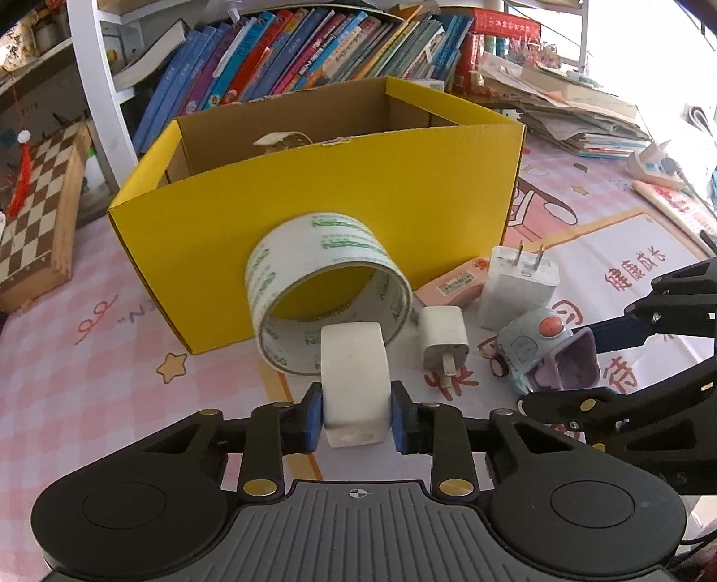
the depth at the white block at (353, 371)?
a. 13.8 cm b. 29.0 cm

a

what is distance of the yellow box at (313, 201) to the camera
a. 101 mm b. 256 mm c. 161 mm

c

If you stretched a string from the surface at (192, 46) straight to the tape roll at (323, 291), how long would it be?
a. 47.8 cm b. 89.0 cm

a

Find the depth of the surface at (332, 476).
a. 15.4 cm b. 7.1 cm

a

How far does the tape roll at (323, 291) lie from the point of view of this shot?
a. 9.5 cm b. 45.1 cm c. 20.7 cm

c

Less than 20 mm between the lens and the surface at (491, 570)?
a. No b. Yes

a

